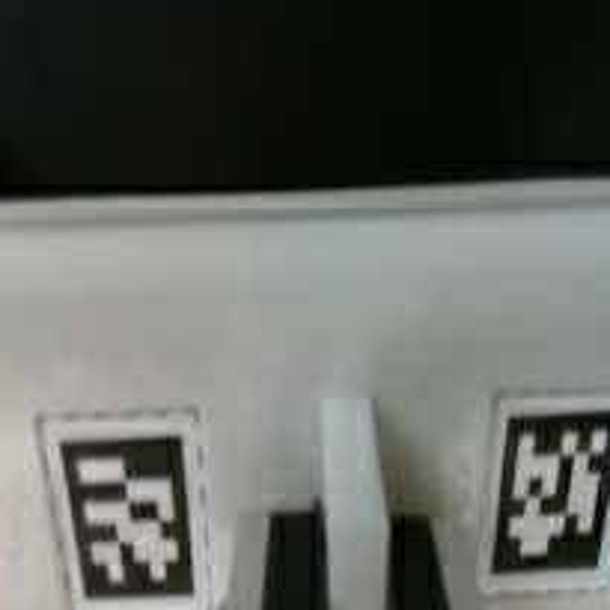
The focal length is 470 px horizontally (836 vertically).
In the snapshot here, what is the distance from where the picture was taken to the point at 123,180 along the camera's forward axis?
13.4 centimetres

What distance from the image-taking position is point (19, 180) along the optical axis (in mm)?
136

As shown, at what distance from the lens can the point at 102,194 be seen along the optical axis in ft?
0.446

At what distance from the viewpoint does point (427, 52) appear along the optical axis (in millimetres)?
119

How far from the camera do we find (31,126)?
13.3cm

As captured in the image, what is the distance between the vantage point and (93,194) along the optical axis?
0.136 metres
